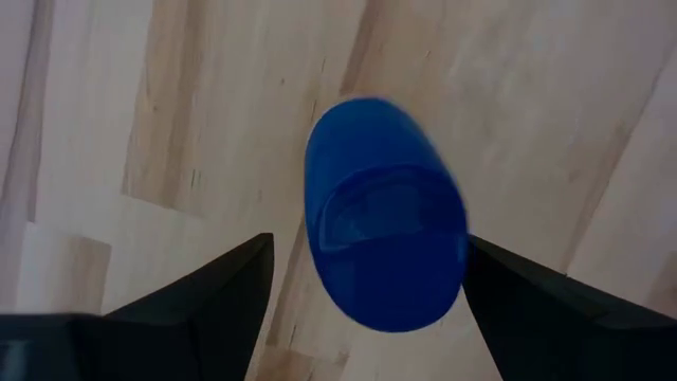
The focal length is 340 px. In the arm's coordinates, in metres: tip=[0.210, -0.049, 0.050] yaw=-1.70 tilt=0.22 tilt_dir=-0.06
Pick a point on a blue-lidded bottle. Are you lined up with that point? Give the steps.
Blue-lidded bottle: at (386, 225)
Going straight down, the gripper lands at: (372, 253)
Gap right in the image ≈ 0.001 m
Gap up in the image ≈ 0.015 m
Image right, in the arm's axes = (cos(yaw), sin(yaw)) = (cos(-1.70), sin(-1.70)) = (-0.129, -0.992)
Image up, in the arm's axes = (-sin(yaw), cos(yaw)) = (0.992, -0.129)
Move = gap right × image right + gap up × image up = 0.001 × (-0.129, -0.992) + 0.015 × (0.992, -0.129) = (0.015, -0.003) m
Target = tip + move = (0.210, -0.049) + (0.015, -0.003) = (0.225, -0.052) m
Distance to move = √(0.015² + (-0.003)²) = 0.015 m
Lined up (within 0.02 m)? 0.015 < 0.02, so yes
